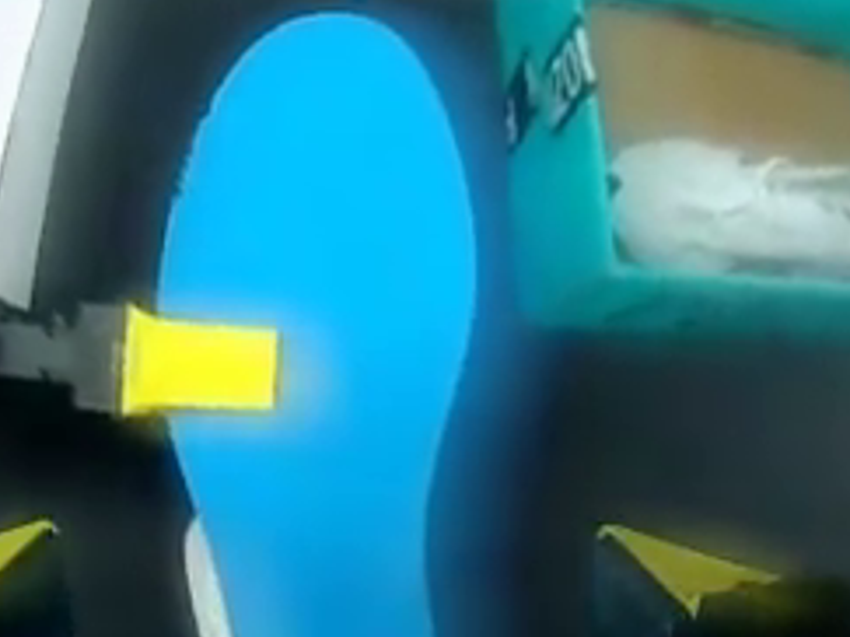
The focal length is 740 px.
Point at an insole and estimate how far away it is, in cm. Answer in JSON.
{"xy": [327, 225], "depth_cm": 20.4}
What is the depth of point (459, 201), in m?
0.210
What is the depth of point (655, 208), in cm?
48.8
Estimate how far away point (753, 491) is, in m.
0.513
